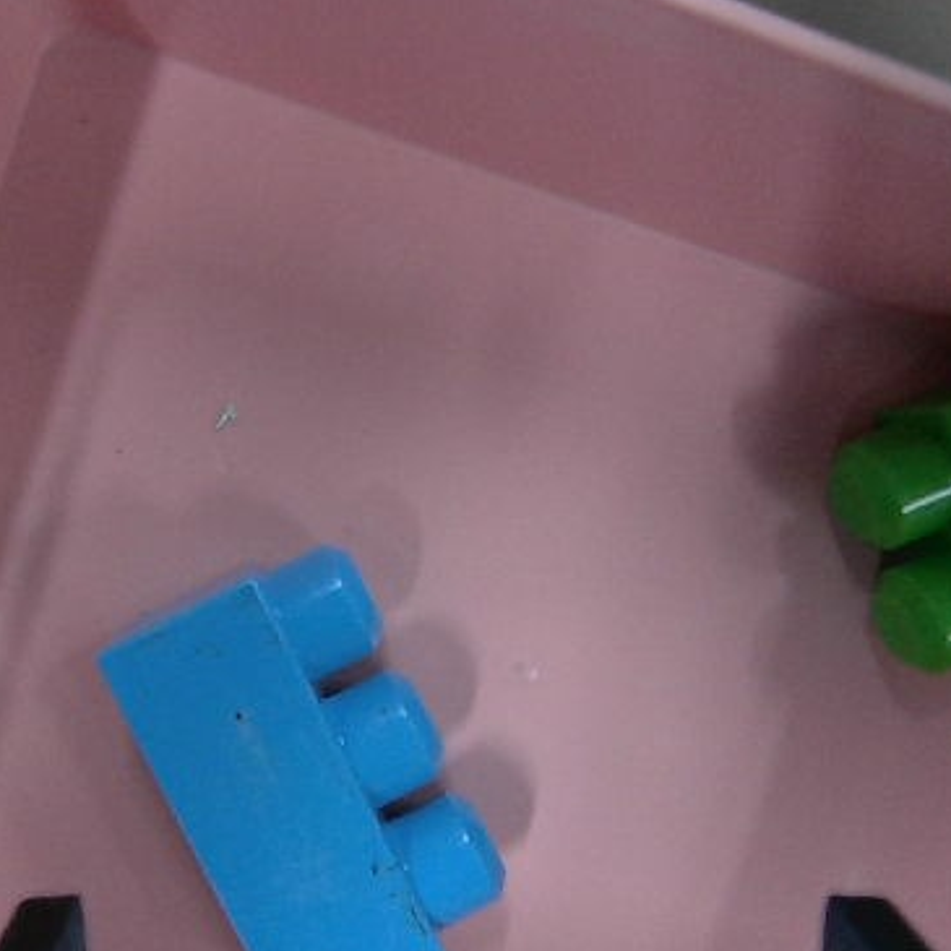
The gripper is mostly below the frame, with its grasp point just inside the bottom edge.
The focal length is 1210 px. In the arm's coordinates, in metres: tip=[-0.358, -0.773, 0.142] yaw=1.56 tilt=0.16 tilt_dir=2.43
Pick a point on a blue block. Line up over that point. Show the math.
Blue block: pixel (277, 772)
Going straight down, the gripper lands at: (380, 745)
Offset right in the picture ≈ -0.023 m
Offset up in the picture ≈ -0.004 m
Picture right, in the arm's axes = (cos(yaw), sin(yaw)) = (cos(1.56), sin(1.56)) = (0.011, 1.000)
Picture up, in the arm's axes = (-sin(yaw), cos(yaw)) = (-1.000, 0.011)
Move = offset right × picture right + offset up × picture up = -0.023 × (0.011, 1.000) + (-0.004) × (-1.000, 0.011) = (0.004, -0.023) m
Goal = tip + move = (-0.358, -0.773) + (0.004, -0.023) = (-0.354, -0.796) m
Length of the move = √(0.004² + (-0.023)²) = 0.023 m
Already lined up (within 0.02 m)? 0.023 ≥ 0.02, so no
